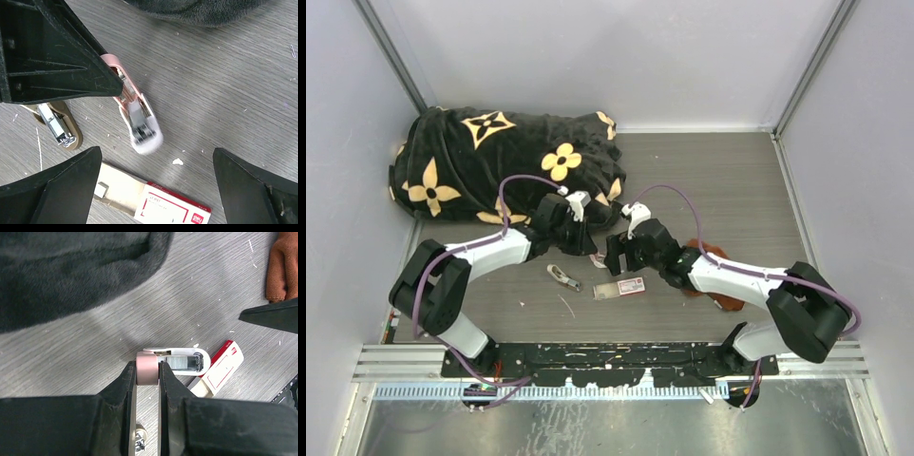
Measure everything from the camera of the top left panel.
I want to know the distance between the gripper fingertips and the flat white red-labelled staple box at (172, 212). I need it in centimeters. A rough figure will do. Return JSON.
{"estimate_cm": 8}
